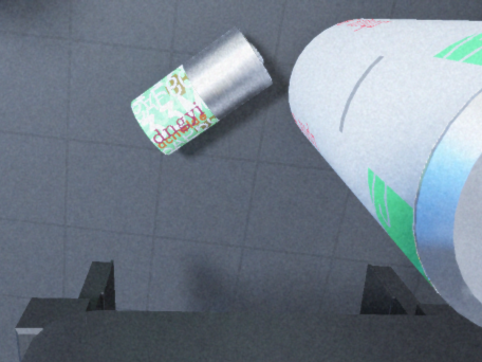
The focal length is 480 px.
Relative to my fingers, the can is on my right.
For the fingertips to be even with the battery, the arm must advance 36mm.
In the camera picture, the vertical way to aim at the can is up.
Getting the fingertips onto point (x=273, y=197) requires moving 21mm right, 12mm up and 60mm forward.
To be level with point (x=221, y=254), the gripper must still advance 61mm.
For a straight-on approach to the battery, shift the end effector 13mm left and 62mm up.
